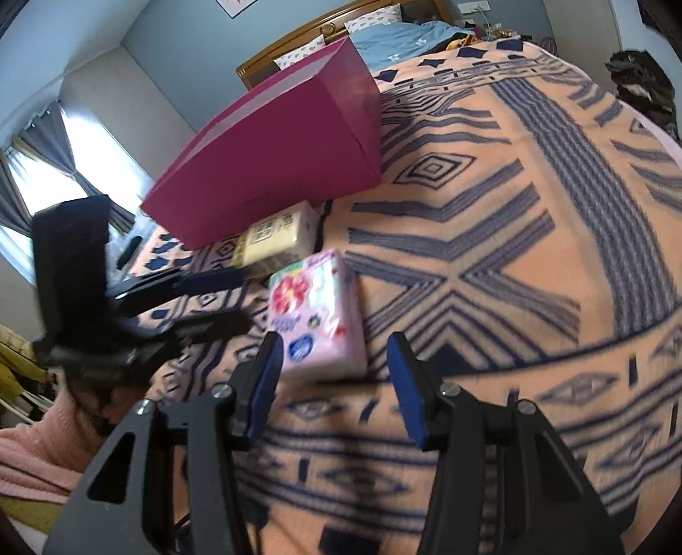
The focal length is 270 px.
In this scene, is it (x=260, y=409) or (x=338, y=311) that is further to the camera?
(x=338, y=311)

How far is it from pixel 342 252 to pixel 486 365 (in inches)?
4.97

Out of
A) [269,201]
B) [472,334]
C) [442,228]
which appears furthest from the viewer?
[269,201]

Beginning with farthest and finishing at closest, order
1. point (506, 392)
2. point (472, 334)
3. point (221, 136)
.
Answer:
point (221, 136) > point (472, 334) > point (506, 392)

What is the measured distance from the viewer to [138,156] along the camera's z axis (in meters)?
1.812

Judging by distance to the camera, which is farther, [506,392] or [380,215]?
[380,215]

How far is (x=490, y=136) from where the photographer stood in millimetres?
184

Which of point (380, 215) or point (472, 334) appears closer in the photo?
point (472, 334)

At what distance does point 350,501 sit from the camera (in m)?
0.098

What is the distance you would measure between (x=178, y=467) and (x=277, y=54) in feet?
7.906

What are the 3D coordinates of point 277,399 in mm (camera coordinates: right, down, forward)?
(-39, 76, 152)

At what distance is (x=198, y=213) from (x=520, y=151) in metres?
0.326

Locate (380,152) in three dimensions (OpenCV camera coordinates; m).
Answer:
(0.038, -0.120, 0.242)

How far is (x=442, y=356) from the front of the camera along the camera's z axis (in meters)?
0.123

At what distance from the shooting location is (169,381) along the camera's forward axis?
216mm

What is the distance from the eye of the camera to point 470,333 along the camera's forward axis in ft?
0.401

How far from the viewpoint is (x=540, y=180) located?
14.1cm

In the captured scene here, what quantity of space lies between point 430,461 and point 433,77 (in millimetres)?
437

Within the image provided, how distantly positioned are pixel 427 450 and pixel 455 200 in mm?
156

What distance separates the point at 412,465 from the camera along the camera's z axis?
99mm

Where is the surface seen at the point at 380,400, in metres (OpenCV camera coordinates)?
(0.020, 0.061, 0.125)

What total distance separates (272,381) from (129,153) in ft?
9.030

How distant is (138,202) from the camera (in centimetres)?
208.7
